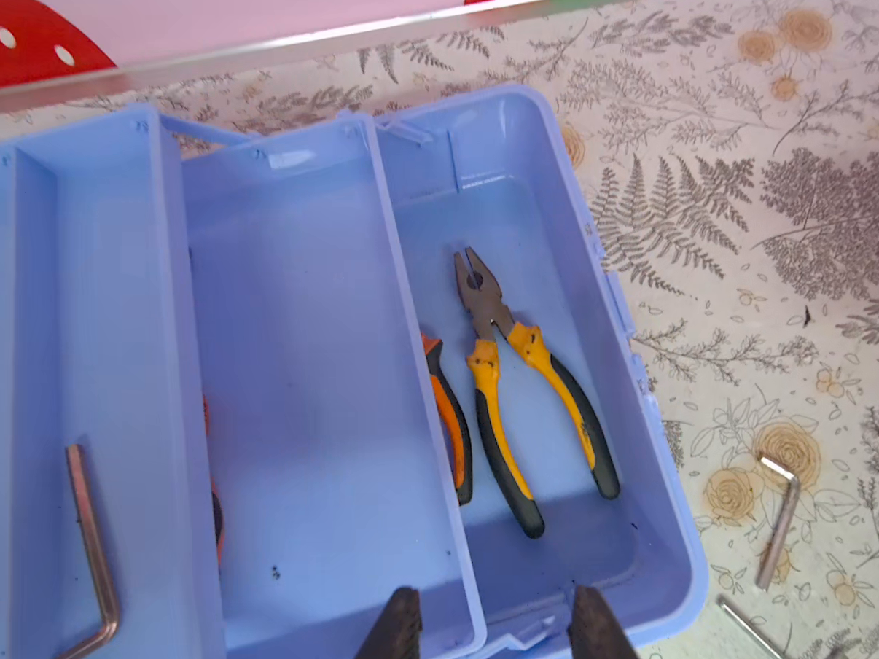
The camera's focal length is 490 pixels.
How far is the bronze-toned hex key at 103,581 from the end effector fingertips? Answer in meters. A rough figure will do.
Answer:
0.16
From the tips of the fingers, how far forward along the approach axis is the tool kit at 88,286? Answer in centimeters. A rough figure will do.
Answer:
13
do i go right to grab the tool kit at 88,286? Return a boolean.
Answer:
False
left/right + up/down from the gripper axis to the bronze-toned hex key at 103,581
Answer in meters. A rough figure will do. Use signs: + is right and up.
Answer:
[-0.14, -0.06]
